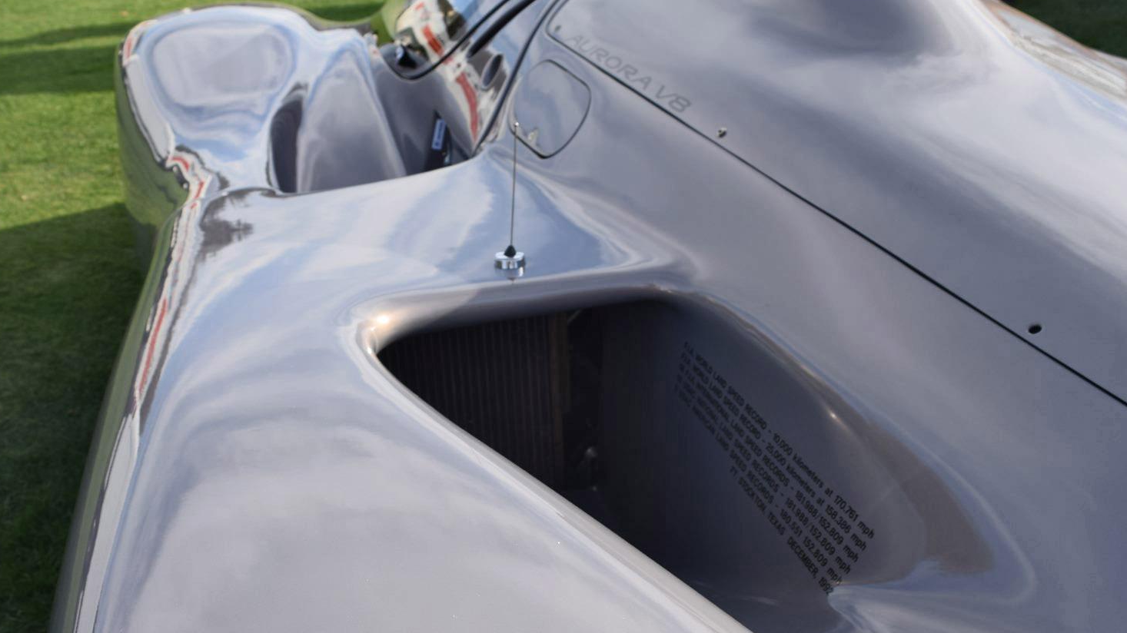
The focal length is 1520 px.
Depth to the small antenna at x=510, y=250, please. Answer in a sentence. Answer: Along the camera's viewing axis, the small antenna at x=510, y=250 is 1.75 metres out.
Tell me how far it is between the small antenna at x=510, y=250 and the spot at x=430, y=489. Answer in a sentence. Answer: Between the small antenna at x=510, y=250 and the spot at x=430, y=489, the distance is 0.50 metres.
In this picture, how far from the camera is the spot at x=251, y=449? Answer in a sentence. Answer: The camera sees the spot at x=251, y=449 at a depth of 1.41 metres.
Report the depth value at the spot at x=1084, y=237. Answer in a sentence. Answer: The camera's distance to the spot at x=1084, y=237 comes out to 1.45 metres.
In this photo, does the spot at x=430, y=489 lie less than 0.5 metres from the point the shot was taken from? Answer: no
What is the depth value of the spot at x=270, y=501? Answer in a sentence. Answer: The spot at x=270, y=501 lies at roughly 1.34 metres from the camera.
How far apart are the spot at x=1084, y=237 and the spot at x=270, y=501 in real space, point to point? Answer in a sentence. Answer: From the spot at x=1084, y=237 to the spot at x=270, y=501 it is 0.81 metres.
